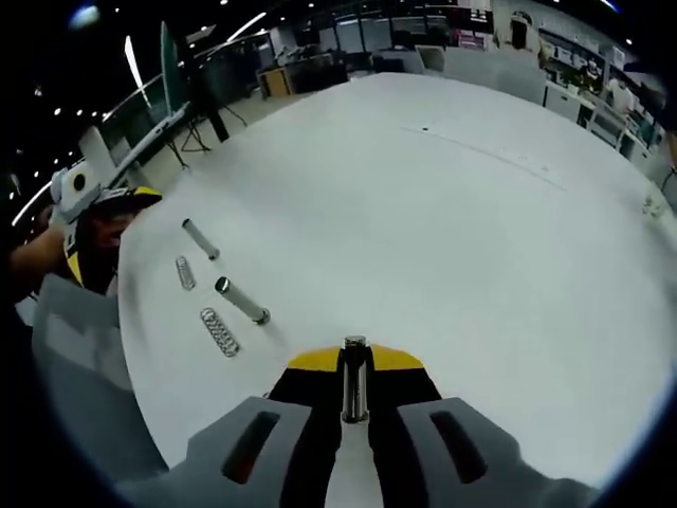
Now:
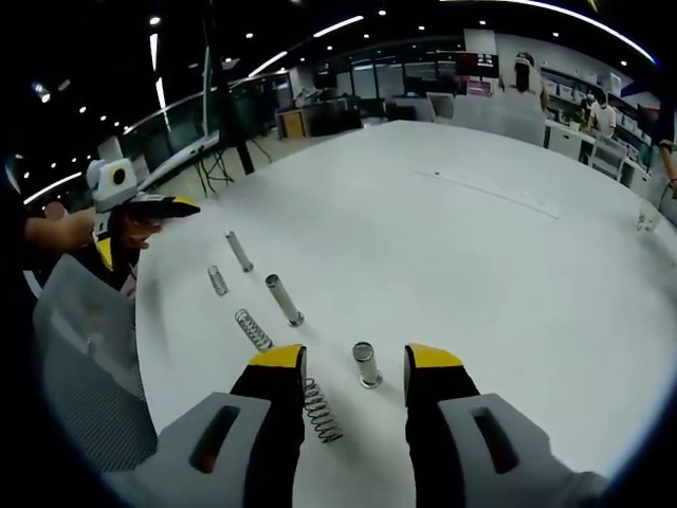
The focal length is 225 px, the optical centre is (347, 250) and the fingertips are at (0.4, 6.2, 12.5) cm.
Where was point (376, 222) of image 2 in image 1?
[356, 190]
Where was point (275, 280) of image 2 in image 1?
[226, 284]
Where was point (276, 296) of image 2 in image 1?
[231, 299]
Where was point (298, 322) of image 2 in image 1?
[265, 319]
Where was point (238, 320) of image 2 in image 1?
[204, 319]
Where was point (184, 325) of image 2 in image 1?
[158, 325]
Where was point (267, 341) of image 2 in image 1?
[233, 344]
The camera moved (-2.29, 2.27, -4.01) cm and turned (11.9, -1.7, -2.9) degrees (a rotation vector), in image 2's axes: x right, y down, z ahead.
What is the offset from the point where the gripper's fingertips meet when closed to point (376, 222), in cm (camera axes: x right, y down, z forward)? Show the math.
Same point in image 1: (356, 190)
Lens distortion: too large to triangulate
Depth by eye ≈ 30.4 cm
Right of the camera = (x - centre x) · depth / focal length = (376 - 347) · 30.4 / 225 = 3.9 cm
Down from the camera = (y - centre y) · depth / focal length = (222 - 250) · 30.4 / 225 = -3.8 cm
From the fingertips = (right, down, depth) - fingertips = (3.9, -3.8, 30.4) - (0.4, 6.2, 12.5) = (3.5, -10.0, 17.9) cm
Between the fingers? no
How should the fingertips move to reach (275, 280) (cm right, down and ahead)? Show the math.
Same point in image 1: (226, 284)
Lens distortion: too large to triangulate
Depth by eye ≈ 16.3 cm
Right of the camera ≈ -5.4 cm
Down from the camera ≈ 2.3 cm
From the fingertips = (right, down, depth) - fingertips = (-5.4, 2.3, 16.3) - (0.4, 6.2, 12.5) = (-5.8, -3.9, 3.8) cm
Between the fingers? no
